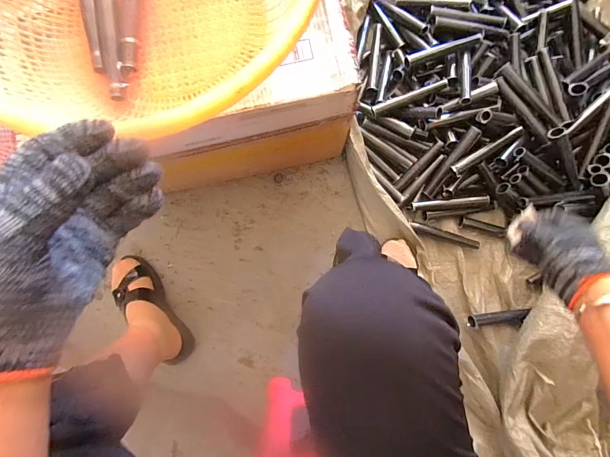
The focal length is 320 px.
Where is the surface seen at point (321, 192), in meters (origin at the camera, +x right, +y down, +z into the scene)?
(0.034, -0.077, 0.684)

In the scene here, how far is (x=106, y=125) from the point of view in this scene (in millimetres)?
212

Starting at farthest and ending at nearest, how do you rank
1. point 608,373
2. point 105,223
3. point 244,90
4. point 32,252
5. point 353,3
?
point 353,3 → point 608,373 → point 244,90 → point 105,223 → point 32,252

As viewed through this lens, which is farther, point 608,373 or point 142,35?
point 142,35

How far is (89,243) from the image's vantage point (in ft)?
0.716

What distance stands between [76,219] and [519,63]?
74.4cm

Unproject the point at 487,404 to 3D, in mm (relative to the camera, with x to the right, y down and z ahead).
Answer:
(336, 324, 618)

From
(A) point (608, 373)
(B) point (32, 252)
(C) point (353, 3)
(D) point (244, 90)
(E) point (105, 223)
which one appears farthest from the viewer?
(C) point (353, 3)

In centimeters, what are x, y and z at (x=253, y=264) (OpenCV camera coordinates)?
(-11.0, 7.4, 68.7)

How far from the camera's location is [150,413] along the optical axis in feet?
2.162

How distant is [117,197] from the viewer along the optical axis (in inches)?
9.01

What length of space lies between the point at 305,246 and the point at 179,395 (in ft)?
1.313

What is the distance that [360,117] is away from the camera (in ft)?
2.156

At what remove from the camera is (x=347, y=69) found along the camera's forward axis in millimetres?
402

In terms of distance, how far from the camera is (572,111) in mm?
604

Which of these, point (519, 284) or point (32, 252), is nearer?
point (32, 252)

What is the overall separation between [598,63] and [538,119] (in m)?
0.209

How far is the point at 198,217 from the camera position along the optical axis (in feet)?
2.258

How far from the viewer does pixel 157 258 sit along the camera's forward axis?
684 millimetres

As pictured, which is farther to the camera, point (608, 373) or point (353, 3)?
point (353, 3)

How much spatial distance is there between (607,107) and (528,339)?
0.441 meters

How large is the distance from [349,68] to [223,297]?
19.72 inches

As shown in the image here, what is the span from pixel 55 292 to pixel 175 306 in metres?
0.515
